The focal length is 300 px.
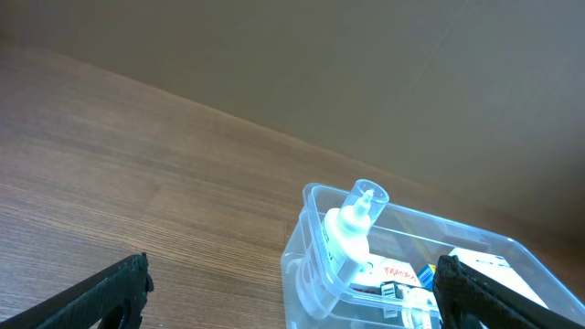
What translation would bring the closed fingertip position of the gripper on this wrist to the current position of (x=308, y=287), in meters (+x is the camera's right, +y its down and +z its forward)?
(0.014, 0.069, 0.155)

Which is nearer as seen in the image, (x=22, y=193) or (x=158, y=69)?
(x=22, y=193)

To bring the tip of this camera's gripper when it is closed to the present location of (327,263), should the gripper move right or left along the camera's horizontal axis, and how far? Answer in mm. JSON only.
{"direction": "right", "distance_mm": 26}

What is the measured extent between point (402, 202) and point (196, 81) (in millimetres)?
461

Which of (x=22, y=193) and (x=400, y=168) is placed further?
(x=400, y=168)

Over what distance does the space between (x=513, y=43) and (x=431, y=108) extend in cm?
17.2

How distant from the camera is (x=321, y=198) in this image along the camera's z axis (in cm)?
29.9

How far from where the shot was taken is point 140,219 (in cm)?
30.2

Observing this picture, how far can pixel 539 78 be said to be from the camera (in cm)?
57.0

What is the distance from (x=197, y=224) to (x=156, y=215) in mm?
44

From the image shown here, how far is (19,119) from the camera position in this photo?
35.2cm

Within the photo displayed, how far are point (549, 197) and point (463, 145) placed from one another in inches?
12.08

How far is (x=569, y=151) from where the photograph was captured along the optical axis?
66.3cm

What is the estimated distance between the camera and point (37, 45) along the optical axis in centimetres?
52.0

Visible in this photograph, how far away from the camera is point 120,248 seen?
0.267 metres

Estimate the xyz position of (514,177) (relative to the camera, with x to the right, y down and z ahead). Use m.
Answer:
(0.527, 0.030, 0.700)

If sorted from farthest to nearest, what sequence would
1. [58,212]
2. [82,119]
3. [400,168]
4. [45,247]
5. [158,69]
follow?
[400,168], [158,69], [82,119], [58,212], [45,247]

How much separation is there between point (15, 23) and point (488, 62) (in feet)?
2.764

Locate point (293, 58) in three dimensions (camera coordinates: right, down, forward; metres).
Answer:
(0.002, -0.196, 0.542)

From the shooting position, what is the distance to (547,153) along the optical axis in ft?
2.187

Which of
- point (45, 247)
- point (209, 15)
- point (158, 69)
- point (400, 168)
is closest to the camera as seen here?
point (45, 247)

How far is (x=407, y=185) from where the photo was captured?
66.2cm

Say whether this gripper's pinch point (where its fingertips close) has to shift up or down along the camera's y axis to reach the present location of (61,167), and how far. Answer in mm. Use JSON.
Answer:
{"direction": "up", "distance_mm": 31}

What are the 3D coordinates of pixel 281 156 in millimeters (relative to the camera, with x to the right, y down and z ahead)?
(-20, -16, 539)

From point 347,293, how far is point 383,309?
4.3 centimetres

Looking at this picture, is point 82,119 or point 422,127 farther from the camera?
point 422,127

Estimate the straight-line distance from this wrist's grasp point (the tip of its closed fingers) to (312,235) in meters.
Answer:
0.147
